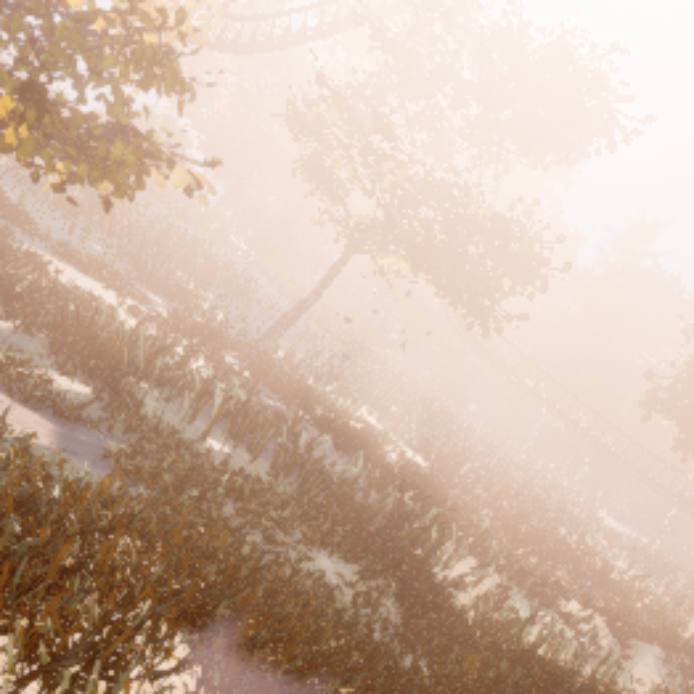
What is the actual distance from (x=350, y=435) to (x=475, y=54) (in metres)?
13.6

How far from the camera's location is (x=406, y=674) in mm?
9013

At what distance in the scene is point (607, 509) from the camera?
68.3 metres

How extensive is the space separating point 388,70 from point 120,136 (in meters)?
25.3

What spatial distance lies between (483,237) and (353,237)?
557 centimetres

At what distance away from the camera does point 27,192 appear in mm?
33945

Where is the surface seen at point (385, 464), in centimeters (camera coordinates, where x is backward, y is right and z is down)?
(-2729, 124, 396)

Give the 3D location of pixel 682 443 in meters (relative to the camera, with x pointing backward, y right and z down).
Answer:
(-38.43, 15.02, 4.60)

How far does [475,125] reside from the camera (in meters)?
33.0

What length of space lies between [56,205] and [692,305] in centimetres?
5487

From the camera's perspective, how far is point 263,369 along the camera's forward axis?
30372 mm

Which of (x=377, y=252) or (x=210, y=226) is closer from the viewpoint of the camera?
(x=377, y=252)

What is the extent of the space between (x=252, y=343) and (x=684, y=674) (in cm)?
1915

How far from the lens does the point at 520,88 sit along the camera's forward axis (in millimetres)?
30979

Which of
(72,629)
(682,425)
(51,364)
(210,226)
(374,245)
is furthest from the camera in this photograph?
(210,226)

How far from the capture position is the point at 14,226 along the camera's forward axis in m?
27.9

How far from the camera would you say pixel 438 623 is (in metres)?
13.9

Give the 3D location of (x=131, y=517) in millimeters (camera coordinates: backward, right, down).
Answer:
(-7506, -1965, 1577)

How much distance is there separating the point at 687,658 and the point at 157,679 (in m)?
24.2

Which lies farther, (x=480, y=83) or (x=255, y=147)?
(x=255, y=147)

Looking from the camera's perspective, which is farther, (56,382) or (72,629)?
(56,382)

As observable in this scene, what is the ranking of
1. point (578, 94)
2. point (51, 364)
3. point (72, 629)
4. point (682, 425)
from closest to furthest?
point (72, 629) → point (51, 364) → point (578, 94) → point (682, 425)

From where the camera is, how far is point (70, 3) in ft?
40.1
